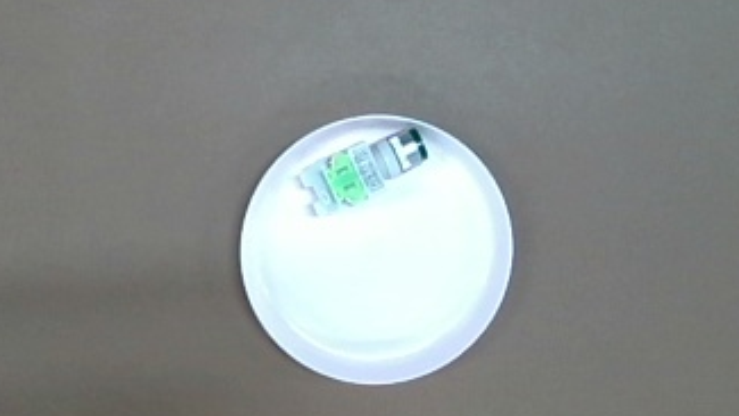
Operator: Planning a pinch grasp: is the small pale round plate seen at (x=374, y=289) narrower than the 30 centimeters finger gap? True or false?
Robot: True
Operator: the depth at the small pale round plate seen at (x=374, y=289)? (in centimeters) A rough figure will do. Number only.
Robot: 62
